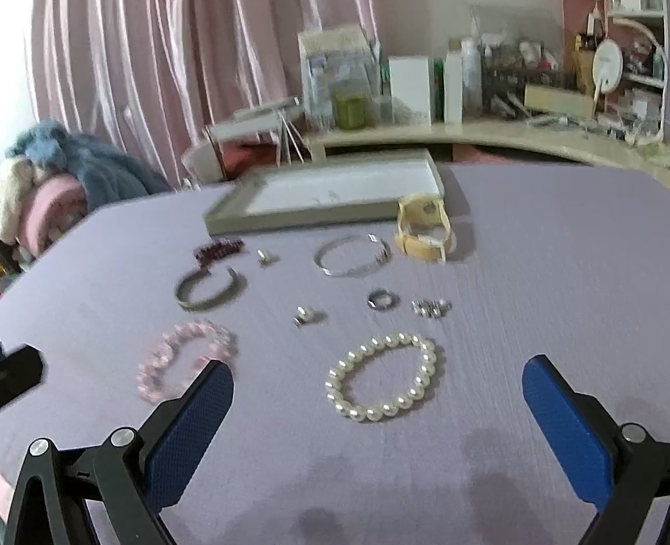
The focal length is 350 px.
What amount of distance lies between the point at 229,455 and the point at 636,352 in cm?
27.7

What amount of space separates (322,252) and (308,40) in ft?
2.719

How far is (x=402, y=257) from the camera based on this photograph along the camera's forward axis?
12.59 inches

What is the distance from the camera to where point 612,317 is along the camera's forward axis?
204 mm

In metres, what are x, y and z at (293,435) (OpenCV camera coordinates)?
(-0.026, 0.094, 0.187)

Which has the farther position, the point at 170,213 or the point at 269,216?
the point at 170,213

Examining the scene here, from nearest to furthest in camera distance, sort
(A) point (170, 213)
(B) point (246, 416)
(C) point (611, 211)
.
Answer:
(B) point (246, 416) → (C) point (611, 211) → (A) point (170, 213)

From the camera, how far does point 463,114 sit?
0.930m

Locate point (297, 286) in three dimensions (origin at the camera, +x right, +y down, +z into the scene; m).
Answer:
(-0.034, 0.012, 0.310)

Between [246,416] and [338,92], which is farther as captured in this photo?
[338,92]

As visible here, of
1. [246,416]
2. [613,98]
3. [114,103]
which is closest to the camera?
[246,416]

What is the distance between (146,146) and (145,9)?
1.854ft

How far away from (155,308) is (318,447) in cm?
22.5

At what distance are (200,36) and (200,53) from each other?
6.2cm

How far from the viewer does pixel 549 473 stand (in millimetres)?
134

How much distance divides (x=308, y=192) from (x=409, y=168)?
161mm

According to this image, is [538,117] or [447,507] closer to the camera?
[447,507]

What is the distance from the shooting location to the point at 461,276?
0.281 metres

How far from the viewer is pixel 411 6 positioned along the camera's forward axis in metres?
0.915

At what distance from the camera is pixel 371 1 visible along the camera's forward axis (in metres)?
0.858

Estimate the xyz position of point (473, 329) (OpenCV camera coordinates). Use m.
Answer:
(0.096, 0.041, 0.230)

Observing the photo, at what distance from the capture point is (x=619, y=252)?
10.45 inches

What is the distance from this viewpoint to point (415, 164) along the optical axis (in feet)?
1.700
